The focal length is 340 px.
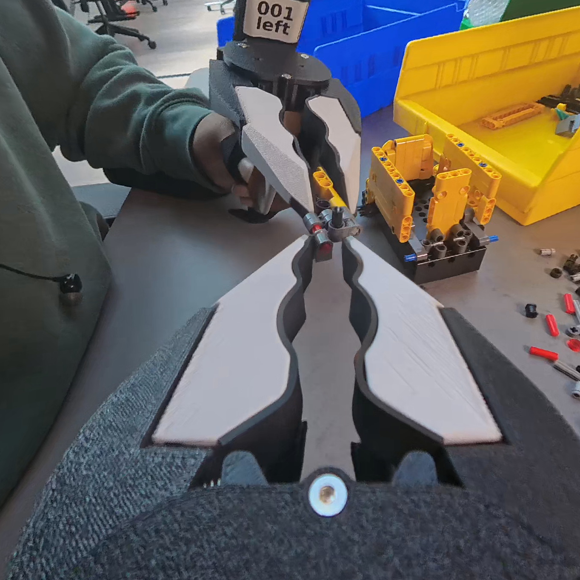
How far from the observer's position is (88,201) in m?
0.48

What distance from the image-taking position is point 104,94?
340mm

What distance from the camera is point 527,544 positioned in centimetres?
4.4

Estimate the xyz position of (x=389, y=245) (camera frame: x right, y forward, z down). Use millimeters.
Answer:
(90, 288, -39)

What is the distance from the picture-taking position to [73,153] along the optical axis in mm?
385

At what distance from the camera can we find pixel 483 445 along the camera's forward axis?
0.197ft

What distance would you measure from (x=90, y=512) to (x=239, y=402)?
2.7cm

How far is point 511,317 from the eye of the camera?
0.737 ft

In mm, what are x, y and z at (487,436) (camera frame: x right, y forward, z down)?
(37, 61, 27)

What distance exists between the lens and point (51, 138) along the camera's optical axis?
364mm

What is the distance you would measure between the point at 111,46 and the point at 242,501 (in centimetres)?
44.9

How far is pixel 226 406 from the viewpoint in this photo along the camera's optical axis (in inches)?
2.84

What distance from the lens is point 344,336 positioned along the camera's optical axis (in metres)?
0.24

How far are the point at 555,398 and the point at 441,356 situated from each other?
0.566 ft

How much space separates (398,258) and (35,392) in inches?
10.23

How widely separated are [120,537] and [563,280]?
0.30m

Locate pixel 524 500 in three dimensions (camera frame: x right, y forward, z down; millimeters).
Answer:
(38, 52, 33)
